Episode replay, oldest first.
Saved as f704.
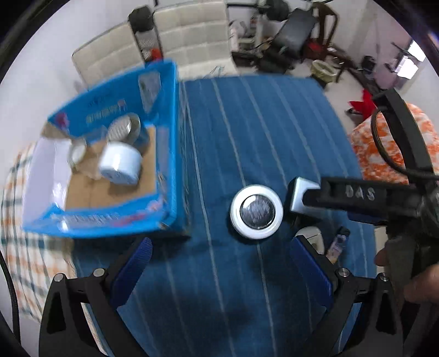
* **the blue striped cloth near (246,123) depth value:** 28.6 cm
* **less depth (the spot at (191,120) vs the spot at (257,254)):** the spot at (257,254)
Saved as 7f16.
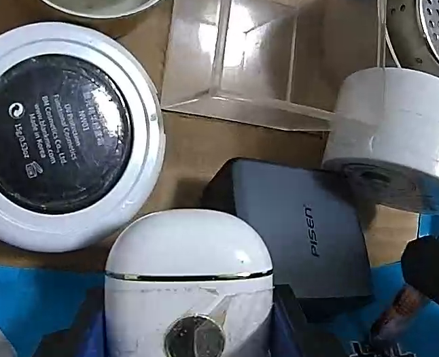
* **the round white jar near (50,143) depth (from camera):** 11.9 cm
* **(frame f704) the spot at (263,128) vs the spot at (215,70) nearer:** the spot at (263,128)
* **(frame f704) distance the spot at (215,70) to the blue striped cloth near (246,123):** 69.2 cm
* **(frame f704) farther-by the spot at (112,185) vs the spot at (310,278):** 17.4 cm
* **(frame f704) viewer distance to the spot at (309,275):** 7.9 cm
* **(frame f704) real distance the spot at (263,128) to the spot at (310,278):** 26.2 cm
